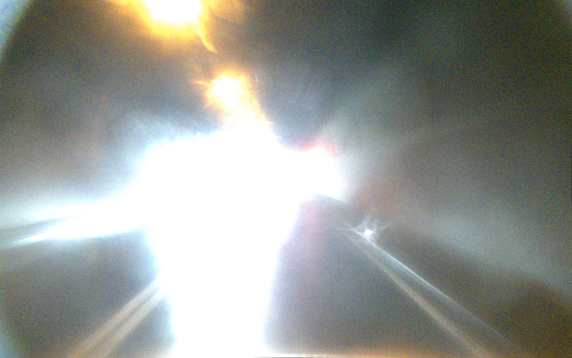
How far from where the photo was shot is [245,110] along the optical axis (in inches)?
1050

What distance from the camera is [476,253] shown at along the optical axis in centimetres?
810

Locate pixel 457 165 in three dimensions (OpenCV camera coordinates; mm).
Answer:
(3344, -196, 9656)

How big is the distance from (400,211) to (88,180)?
1093 cm

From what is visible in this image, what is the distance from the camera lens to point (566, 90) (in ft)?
19.4

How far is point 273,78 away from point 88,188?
27.5 ft

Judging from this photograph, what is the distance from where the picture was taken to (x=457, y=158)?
31.7 feet

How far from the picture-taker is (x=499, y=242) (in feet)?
24.5

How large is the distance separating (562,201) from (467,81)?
12.0ft

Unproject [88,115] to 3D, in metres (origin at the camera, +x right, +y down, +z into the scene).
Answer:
(-7.16, -2.05, 17.04)

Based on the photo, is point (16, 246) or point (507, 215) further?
point (16, 246)

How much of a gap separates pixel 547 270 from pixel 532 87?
241cm

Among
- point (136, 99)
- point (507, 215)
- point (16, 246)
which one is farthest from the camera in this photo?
point (136, 99)

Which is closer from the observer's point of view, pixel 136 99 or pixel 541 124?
pixel 541 124

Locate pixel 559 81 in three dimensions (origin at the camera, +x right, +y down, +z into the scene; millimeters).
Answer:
(3405, -1139, 6100)

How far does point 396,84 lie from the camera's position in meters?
13.1

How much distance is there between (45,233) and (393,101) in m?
9.61

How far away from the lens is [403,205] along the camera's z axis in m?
13.2

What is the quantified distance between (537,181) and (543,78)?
52.6 inches

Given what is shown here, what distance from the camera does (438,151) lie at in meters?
10.5

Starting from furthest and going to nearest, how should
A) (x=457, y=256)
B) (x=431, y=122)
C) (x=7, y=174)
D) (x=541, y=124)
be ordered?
(x=7, y=174) → (x=431, y=122) → (x=457, y=256) → (x=541, y=124)

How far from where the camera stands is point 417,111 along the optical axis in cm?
1179

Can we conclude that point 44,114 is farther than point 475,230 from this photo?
Yes
